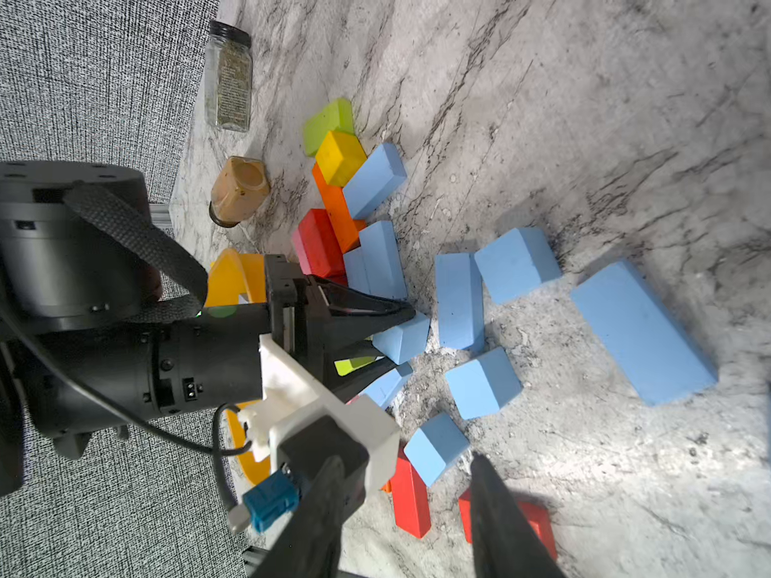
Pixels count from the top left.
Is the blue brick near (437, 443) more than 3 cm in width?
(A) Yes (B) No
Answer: A
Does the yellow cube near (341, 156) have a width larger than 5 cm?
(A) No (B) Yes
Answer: A
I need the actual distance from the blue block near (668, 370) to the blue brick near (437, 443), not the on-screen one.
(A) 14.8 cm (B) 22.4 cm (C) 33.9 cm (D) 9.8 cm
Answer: A
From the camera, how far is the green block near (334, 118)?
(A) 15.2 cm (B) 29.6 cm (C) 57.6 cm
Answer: B
